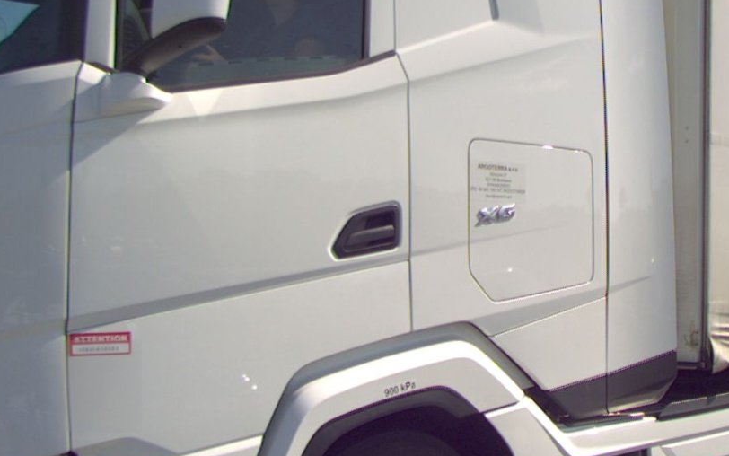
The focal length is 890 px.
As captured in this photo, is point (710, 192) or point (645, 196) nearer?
point (645, 196)

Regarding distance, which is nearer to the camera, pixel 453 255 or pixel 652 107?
pixel 453 255

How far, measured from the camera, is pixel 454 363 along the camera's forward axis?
11.1 ft

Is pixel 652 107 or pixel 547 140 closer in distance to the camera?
pixel 547 140

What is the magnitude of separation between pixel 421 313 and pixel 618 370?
43.6 inches

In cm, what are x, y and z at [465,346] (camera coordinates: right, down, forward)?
(40, 45, 345)

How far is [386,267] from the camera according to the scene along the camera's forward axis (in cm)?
315

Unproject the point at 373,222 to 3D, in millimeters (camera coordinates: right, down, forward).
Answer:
(36, -19, 3140)

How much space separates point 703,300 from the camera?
4.21 meters

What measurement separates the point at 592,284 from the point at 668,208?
0.66 m

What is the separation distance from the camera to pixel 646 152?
4021 millimetres

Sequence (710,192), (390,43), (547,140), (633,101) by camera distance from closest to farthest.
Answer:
(390,43) → (547,140) → (633,101) → (710,192)

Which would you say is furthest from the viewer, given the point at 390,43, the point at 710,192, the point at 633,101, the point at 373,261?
the point at 710,192

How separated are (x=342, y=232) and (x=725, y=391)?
277cm

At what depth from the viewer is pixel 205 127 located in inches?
119

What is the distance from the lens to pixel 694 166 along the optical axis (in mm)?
4227

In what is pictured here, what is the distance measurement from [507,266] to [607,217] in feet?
2.07

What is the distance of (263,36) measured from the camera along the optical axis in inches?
117

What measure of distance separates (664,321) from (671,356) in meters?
0.16

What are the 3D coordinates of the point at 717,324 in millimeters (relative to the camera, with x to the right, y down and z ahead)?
(1796, 470, 4360)

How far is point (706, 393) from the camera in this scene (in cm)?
461

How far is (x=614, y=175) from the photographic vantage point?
3888 mm

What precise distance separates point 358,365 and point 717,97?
2550 mm
